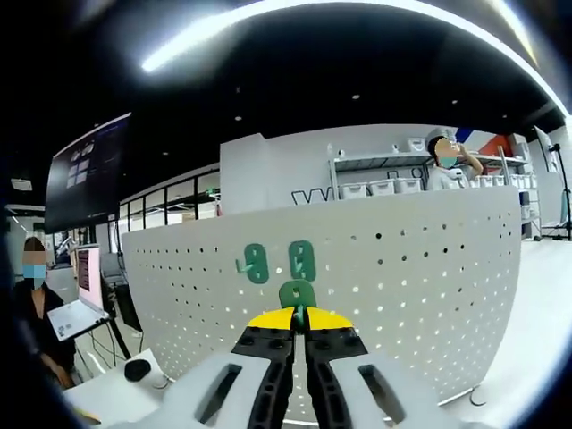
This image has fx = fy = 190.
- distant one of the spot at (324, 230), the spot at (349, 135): the spot at (349, 135)
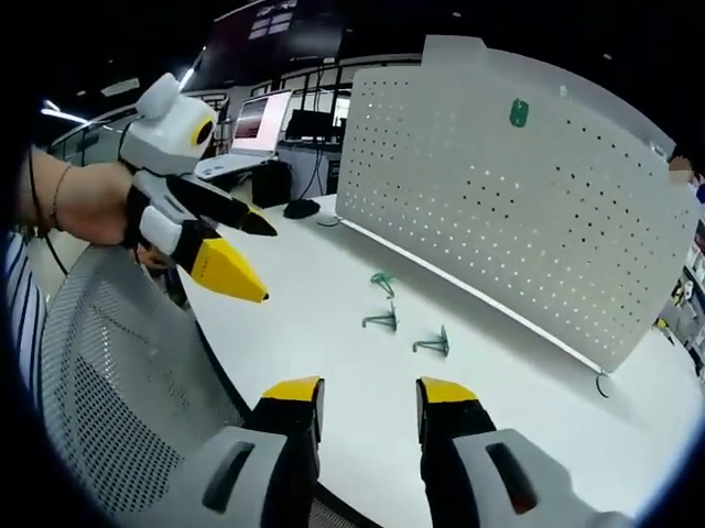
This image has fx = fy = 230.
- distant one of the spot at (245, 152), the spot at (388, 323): the spot at (245, 152)
